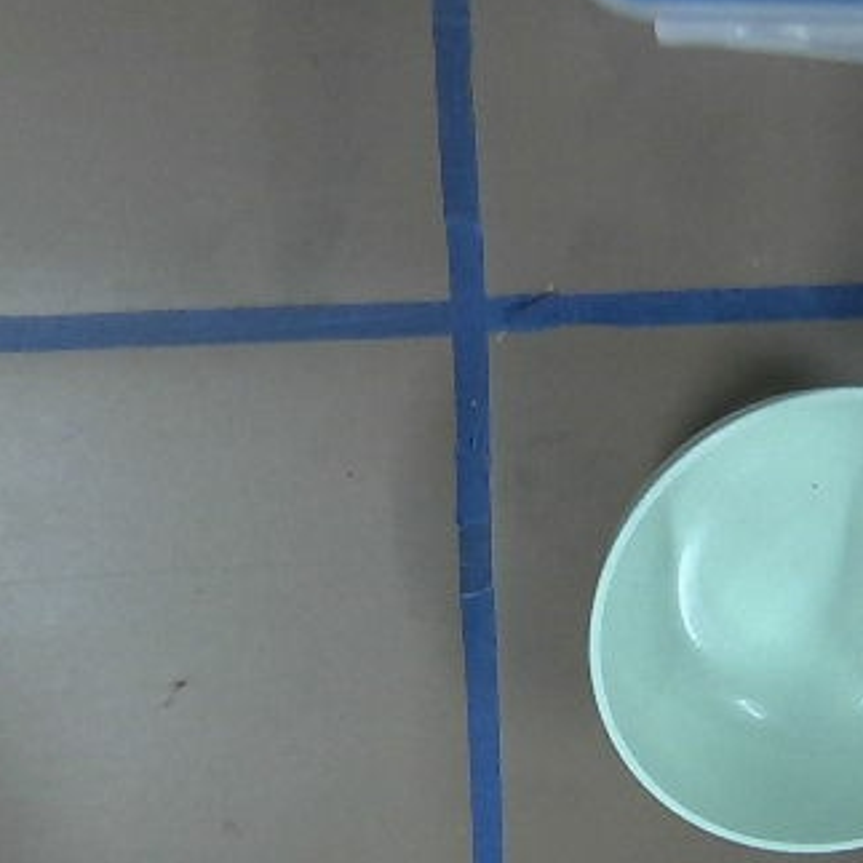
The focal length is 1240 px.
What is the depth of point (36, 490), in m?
0.361
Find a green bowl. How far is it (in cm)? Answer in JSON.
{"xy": [837, 613], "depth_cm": 38.8}
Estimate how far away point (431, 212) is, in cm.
34.3
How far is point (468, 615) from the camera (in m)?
0.385
